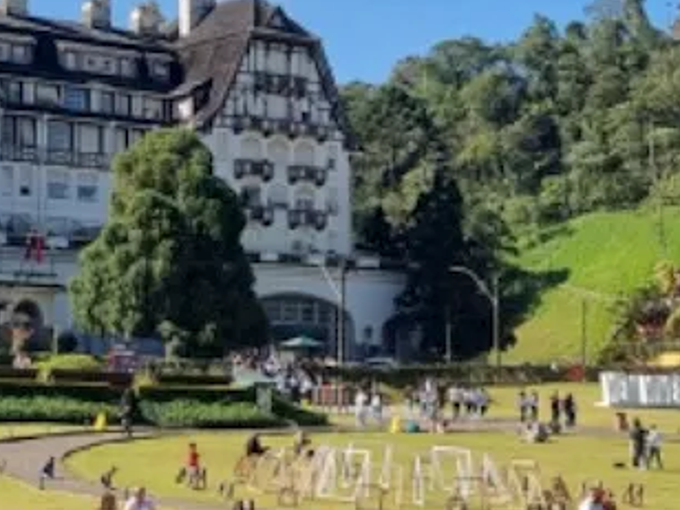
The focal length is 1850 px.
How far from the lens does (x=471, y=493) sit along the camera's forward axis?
35.7 m

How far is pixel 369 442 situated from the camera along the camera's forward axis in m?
47.4

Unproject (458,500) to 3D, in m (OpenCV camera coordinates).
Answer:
(2.16, 4.54, 34.34)

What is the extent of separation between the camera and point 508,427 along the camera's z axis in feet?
178

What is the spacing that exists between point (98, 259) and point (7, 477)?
38795 millimetres

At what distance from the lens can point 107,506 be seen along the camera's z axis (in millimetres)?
26561

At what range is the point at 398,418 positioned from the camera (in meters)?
53.6

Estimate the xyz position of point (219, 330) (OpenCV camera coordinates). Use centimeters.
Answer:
(-488, 303, 7434)

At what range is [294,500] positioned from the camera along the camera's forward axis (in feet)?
115

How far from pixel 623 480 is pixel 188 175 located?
3901cm

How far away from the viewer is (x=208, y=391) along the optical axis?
53.9m

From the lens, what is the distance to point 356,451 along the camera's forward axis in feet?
129

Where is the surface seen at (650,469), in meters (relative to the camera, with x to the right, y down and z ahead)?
(6.99, 4.87, 42.43)

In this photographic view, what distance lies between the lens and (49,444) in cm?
4452

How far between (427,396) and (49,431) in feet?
44.2
